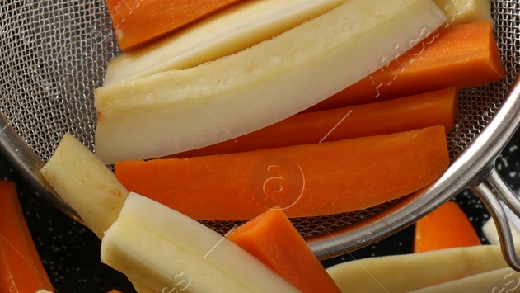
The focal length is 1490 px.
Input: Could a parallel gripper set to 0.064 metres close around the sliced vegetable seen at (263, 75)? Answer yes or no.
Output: yes
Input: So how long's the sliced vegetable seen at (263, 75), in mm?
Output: 122 millimetres
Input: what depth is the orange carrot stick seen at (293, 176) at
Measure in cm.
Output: 50.0 centimetres
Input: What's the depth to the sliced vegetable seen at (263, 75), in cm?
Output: 49.1 centimetres
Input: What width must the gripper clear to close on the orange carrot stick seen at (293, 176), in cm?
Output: 2.3 centimetres
